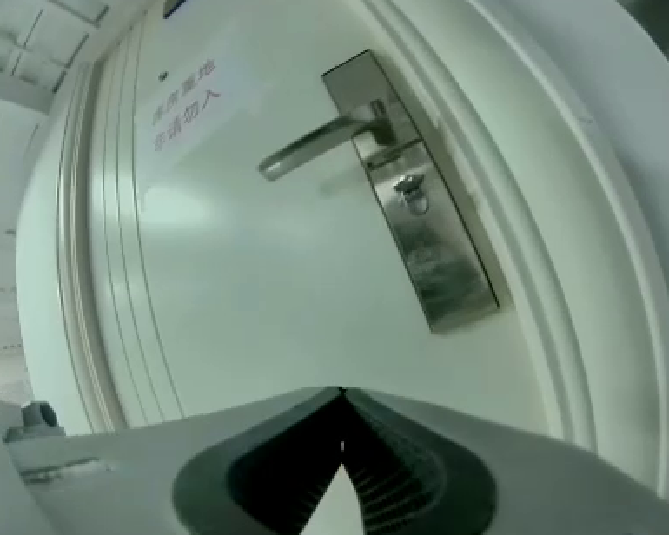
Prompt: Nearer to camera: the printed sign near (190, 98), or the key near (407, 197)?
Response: the key

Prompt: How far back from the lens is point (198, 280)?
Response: 0.34 meters

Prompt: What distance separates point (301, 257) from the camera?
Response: 0.28 meters

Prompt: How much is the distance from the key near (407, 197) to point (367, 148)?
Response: 0.07 meters

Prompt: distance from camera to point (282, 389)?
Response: 0.29 meters

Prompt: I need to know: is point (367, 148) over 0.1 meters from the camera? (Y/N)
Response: Y

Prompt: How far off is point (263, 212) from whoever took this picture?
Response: 0.30 meters

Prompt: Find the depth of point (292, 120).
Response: 0.29 meters

